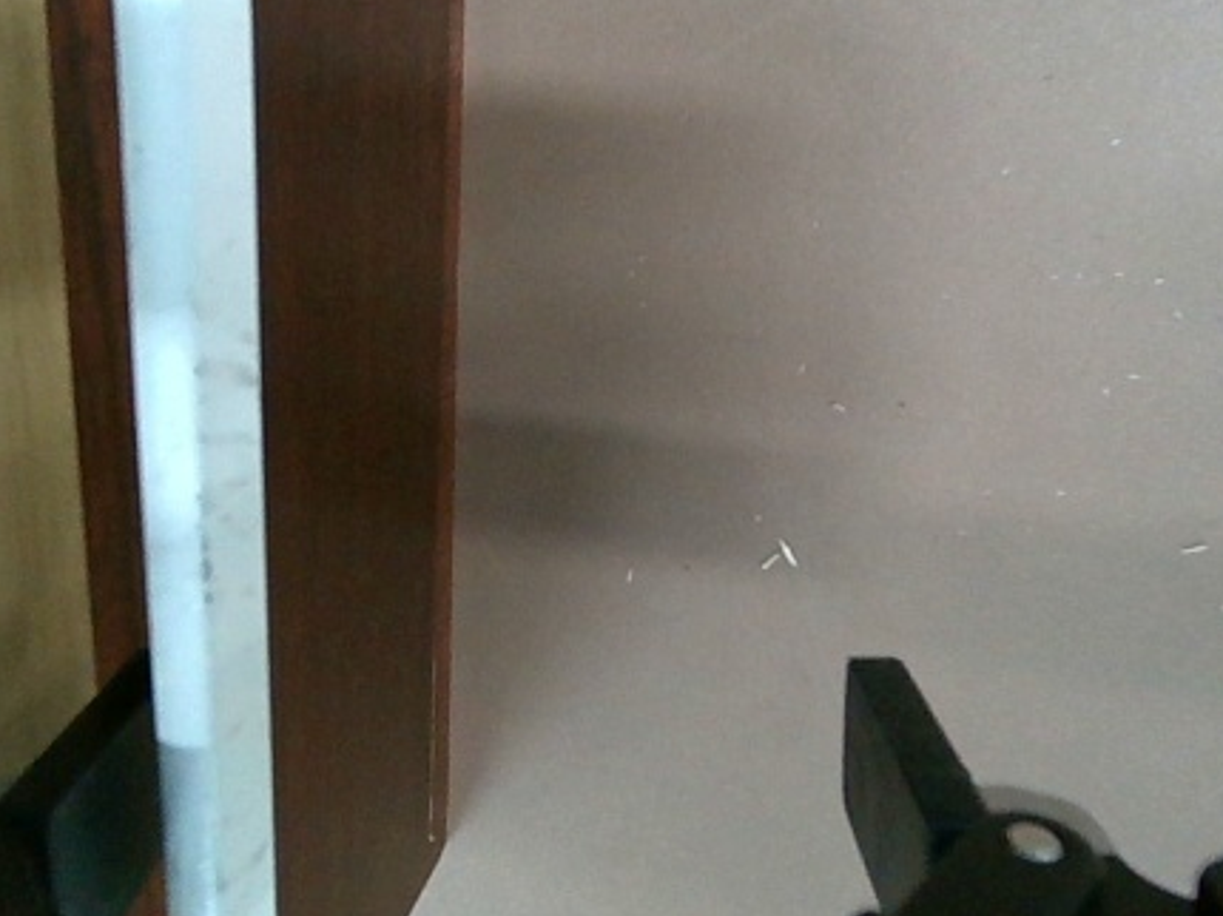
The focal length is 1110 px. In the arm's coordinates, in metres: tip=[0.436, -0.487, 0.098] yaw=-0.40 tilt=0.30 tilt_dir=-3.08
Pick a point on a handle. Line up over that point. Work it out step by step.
Handle: at (194, 339)
Where the gripper would land: (670, 451)
Offset right in the picture ≈ -0.014 m
Offset up in the picture ≈ 0.070 m
Picture right, in the arm's axes = (cos(yaw), sin(yaw)) = (cos(-0.40), sin(-0.40)) = (0.921, -0.389)
Picture up, in the arm's axes = (-sin(yaw), cos(yaw)) = (0.389, 0.921)
Move = offset right × picture right + offset up × picture up = -0.014 × (0.921, -0.389) + 0.070 × (0.389, 0.921) = (0.014, 0.070) m
New position = tip + move = (0.436, -0.487) + (0.014, 0.070) = (0.450, -0.417) m
Distance to move = √(0.014² + 0.070²) = 0.071 m
Lined up before moving (within 0.02 m)? 0.071 ≥ 0.02, so no
